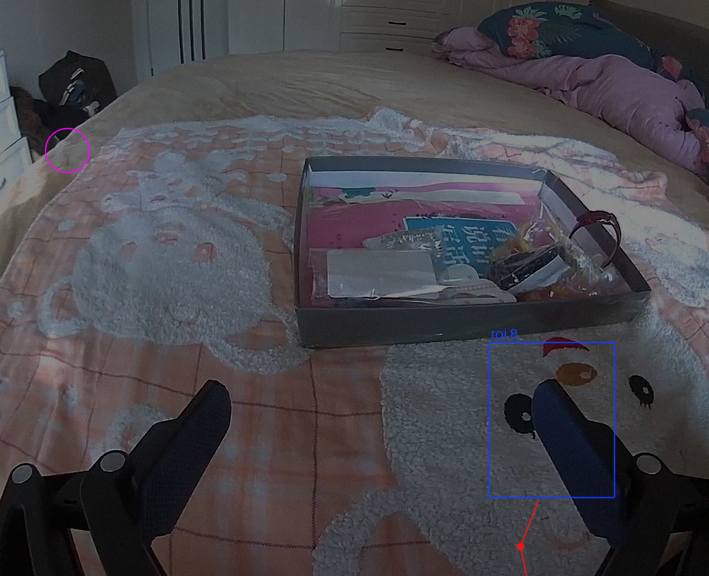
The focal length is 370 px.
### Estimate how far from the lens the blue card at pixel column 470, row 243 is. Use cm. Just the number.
34.3

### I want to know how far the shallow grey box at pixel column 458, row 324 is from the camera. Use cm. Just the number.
24.9

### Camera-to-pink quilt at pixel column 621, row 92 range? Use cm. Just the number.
83.3

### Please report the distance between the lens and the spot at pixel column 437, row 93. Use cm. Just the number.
87.7

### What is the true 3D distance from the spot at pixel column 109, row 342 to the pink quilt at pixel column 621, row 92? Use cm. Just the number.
136.1

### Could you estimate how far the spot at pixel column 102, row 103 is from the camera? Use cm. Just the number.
153.5

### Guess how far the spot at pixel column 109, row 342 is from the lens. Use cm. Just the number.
23.3

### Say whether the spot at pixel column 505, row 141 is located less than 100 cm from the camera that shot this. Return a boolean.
true

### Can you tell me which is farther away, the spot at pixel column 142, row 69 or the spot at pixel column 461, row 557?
spot at pixel column 142, row 69

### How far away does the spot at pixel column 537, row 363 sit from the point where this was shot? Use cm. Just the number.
24.7

